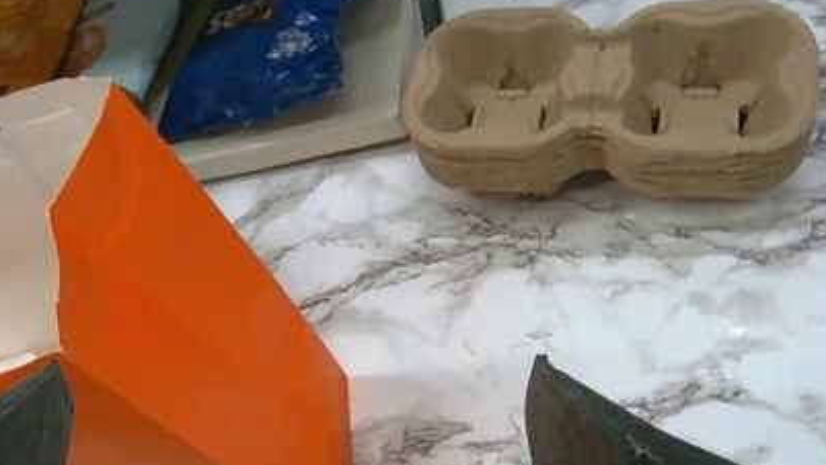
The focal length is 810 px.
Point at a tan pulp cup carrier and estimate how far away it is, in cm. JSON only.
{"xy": [689, 101], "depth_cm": 46.5}
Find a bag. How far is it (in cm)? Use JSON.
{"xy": [56, 235], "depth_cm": 25.1}
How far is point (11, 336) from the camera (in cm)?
43.4
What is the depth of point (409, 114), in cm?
47.3
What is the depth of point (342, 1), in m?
0.532
